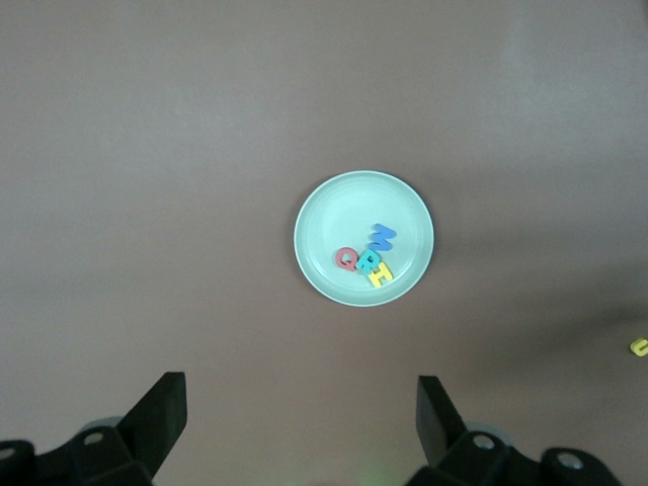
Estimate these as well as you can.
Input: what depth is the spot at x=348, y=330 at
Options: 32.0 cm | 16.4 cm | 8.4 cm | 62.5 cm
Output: 62.5 cm
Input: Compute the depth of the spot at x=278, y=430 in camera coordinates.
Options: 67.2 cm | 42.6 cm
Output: 67.2 cm
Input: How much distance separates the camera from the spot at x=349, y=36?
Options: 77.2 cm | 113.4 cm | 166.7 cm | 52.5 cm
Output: 52.5 cm
